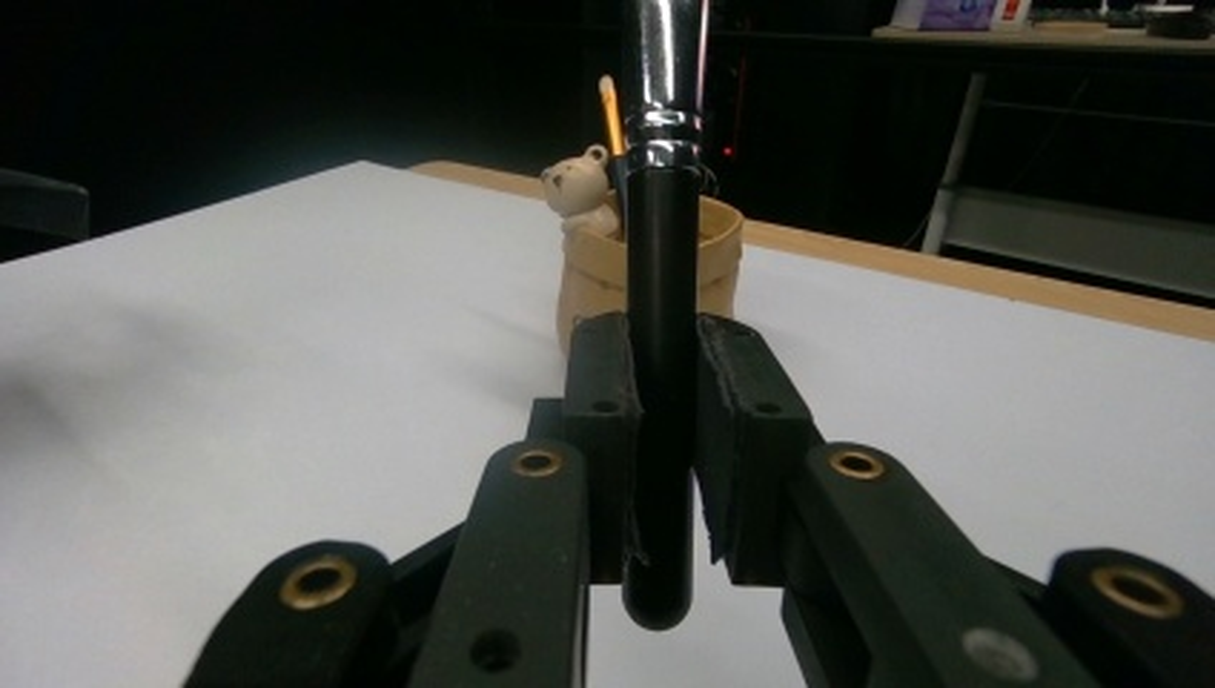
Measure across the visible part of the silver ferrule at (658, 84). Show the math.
Real size ≈ 1.0 cm
Opposite edges: (626, 84), (700, 84)
Size in pixels = 700 − 626 = 74 px
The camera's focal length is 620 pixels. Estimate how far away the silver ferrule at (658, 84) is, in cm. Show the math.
Depth = focal length × real size ÷ size in pixels = 620 × 1.0 ÷ 74 = 8.4 cm
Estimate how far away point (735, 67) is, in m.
1.935
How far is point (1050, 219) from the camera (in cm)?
140.7
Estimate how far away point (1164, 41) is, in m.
0.870
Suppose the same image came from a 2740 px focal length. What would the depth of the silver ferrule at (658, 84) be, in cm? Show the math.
Depth = focal length × real size ÷ size in pixels = 2740 × 1.0 ÷ 74 = 37.0 cm
